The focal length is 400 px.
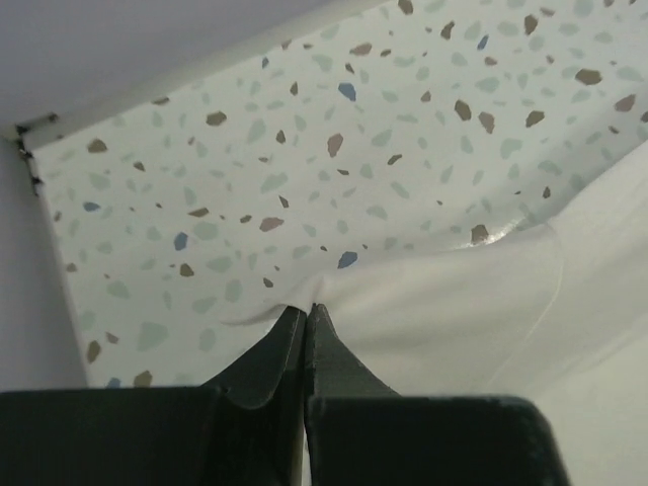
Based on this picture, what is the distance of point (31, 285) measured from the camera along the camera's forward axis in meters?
0.335

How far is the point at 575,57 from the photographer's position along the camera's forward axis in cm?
34.5

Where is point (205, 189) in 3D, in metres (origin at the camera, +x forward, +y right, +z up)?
(0.350, -0.112, 0.050)

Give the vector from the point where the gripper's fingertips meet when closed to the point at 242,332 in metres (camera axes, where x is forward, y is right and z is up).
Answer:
(0.175, -0.064, -0.046)

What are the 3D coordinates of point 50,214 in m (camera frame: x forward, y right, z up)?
(0.359, -0.258, 0.030)

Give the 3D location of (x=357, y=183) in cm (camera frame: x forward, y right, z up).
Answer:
(33.9, 2.3, 5.4)

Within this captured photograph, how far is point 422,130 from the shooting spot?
13.52 inches

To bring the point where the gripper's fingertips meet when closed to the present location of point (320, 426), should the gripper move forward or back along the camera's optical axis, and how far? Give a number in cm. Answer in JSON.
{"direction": "back", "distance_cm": 11.6}

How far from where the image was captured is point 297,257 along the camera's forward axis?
13.03 inches

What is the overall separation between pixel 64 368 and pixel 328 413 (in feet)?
1.233

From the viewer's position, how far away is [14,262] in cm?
33.5

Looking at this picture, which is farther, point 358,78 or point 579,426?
point 358,78

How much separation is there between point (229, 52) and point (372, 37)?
137mm

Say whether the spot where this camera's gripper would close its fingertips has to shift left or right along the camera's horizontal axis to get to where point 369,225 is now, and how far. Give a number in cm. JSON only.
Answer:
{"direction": "right", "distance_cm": 4.0}

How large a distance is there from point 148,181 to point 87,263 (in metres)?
0.090

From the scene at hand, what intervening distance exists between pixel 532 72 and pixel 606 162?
0.101 metres

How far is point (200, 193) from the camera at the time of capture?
349mm

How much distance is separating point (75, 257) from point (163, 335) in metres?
0.111

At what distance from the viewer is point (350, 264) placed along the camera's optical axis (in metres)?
0.326

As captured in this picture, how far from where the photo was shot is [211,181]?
13.82 inches

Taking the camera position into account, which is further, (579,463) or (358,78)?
(358,78)

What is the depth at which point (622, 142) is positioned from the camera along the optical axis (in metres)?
0.327

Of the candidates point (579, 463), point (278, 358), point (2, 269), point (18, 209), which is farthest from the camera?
point (18, 209)

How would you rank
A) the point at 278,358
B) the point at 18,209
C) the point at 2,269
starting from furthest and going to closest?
the point at 18,209, the point at 2,269, the point at 278,358

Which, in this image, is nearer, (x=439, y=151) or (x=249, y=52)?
(x=439, y=151)

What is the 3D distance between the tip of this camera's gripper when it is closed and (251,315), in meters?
0.188

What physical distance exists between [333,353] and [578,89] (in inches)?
14.31
